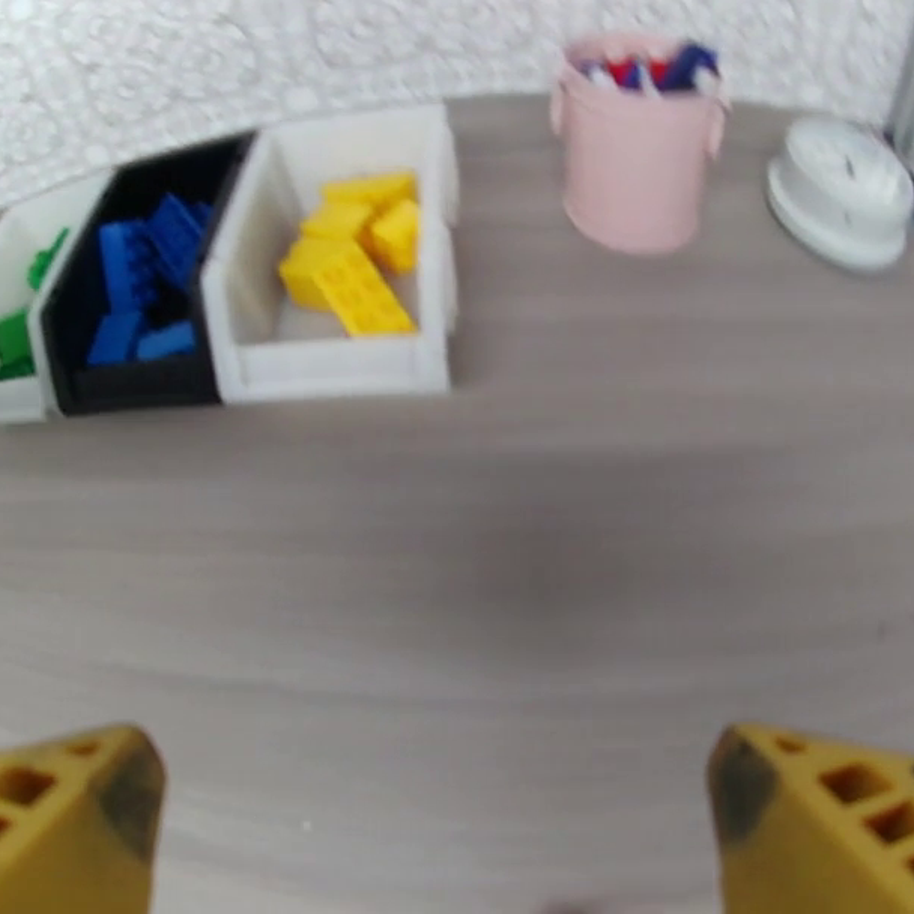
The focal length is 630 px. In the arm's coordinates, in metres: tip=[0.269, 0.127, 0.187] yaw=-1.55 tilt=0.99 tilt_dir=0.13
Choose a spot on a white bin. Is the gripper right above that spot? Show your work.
White bin: pixel (278, 351)
Spot straight below the gripper: (516, 775)
Offset right in the picture ≈ -0.104 m
Offset up in the picture ≈ 0.195 m
Picture right, in the arm's axes = (cos(yaw), sin(yaw)) = (cos(-1.55), sin(-1.55)) = (0.021, -1.000)
Picture up, in the arm's axes = (-sin(yaw), cos(yaw)) = (1.000, 0.021)
Move = offset right × picture right + offset up × picture up = -0.104 × (0.021, -1.000) + 0.195 × (1.000, 0.021) = (0.193, 0.108) m
New position = tip + move = (0.269, 0.127) + (0.193, 0.108) = (0.462, 0.235) m
Length of the move = √(0.193² + 0.108²) = 0.221 m
Lined up (within 0.02 m)? 0.221 ≥ 0.02, so no
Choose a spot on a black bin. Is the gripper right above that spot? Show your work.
Black bin: pixel (199, 173)
Spot straight below the gripper: (516, 775)
Offset right in the picture ≈ -0.183 m
Offset up in the picture ≈ 0.350 m
Picture right, in the arm's axes = (cos(yaw), sin(yaw)) = (cos(-1.55), sin(-1.55)) = (0.021, -1.000)
Picture up, in the arm's axes = (-sin(yaw), cos(yaw)) = (1.000, 0.021)
Move = offset right × picture right + offset up × picture up = -0.183 × (0.021, -1.000) + 0.350 × (1.000, 0.021) = (0.346, 0.190) m
New position = tip + move = (0.269, 0.127) + (0.346, 0.190) = (0.615, 0.317) m
Length of the move = √(0.346² + 0.190²) = 0.395 m
Lined up (within 0.02 m)? 0.395 ≥ 0.02, so no
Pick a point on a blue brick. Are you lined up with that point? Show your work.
Blue brick: pixel (175, 334)
Spot straight below the gripper: (516, 775)
Offset right in the picture ≈ -0.179 m
Offset up in the picture ≈ 0.228 m
Picture right, in the arm's axes = (cos(yaw), sin(yaw)) = (cos(-1.55), sin(-1.55)) = (0.021, -1.000)
Picture up, in the arm's axes = (-sin(yaw), cos(yaw)) = (1.000, 0.021)
Move = offset right × picture right + offset up × picture up = -0.179 × (0.021, -1.000) + 0.228 × (1.000, 0.021) = (0.224, 0.184) m
New position = tip + move = (0.269, 0.127) + (0.224, 0.184) = (0.493, 0.311) m
Length of the move = √(0.224² + 0.184²) = 0.290 m
Lined up (within 0.02 m)? 0.290 ≥ 0.02, so no
